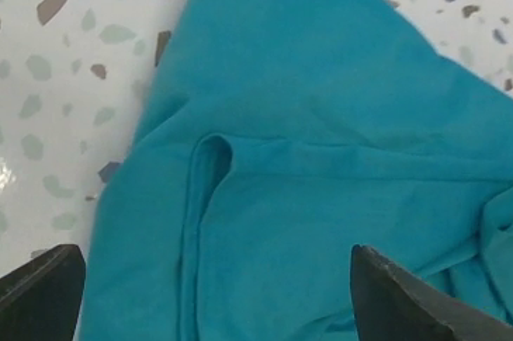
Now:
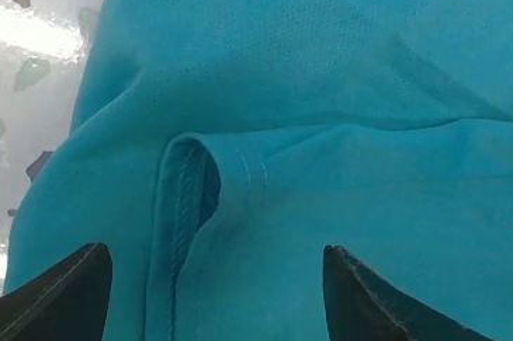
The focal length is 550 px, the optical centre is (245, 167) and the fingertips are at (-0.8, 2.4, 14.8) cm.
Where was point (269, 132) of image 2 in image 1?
[252, 139]
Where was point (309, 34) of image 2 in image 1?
[270, 90]
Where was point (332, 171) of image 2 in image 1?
[286, 163]
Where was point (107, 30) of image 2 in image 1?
[164, 82]
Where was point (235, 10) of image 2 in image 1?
[233, 75]
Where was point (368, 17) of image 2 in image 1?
[299, 84]
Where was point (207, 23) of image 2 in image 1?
[219, 80]
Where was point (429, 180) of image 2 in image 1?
[337, 175]
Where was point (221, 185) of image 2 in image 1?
[231, 160]
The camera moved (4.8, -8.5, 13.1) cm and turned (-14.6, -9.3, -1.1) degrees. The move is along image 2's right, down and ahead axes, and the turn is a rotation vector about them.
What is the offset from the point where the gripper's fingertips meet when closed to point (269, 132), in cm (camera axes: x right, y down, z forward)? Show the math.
Match in image 1: (252, 139)
Lens distortion: small
With the camera's turn undone = (252, 139) rotated by (14.6, 9.3, 1.1) degrees = (347, -7)
Disparity in y = -7 - 132 = -139 px
Pixels from centre = -7 - 167 = -174 px
Depth = (focal length * move down - pixels from centre * move ahead) / disparity = (550 * (-8.5) - (-174) * 13.1) / (-139) = (-4675 - (-2279.4)) / (-139) = -2395.6 / (-139) = 17.2 cm
Right of the camera = (x - centre x) * depth / focal length = (269 - 245) * 17.2 / 550 = 0.8 cm
Down from the camera = (y - centre y) * depth / focal length = (132 - 167) * 17.2 / 550 = -1.1 cm
Offset = (right, down, depth) - fingertips = (0.8, -1.1, 17.2) - (-0.8, 2.4, 14.8) = (1.6, -3.5, 2.4) cm
Between the fingers? no
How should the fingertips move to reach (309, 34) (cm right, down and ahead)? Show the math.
Match in image 1: (270, 90)
Lens distortion: small
With the camera's turn undone = (270, 90) rotated by (14.6, 9.3, 1.1) degrees = (370, -64)
Disparity in y = -64 - 34 = -98 px
Pixels from centre = -64 - 167 = -231 px
Depth = (focal length * move down - pixels from centre * move ahead) / disparity = (550 * (-8.5) - (-231) * 13.1) / (-98) = (-4675 - (-3026.1)) / (-98) = -1648.9 / (-98) = 16.8 cm
Right of the camera = (x - centre x) * depth / focal length = (309 - 245) * 16.8 / 550 = 2.0 cm
Down from the camera = (y - centre y) * depth / focal length = (34 - 167) * 16.8 / 550 = -4.1 cm
Offset = (right, down, depth) - fingertips = (2.0, -4.1, 16.8) - (-0.8, 2.4, 14.8) = (2.8, -6.5, 2.0) cm
Between the fingers? no
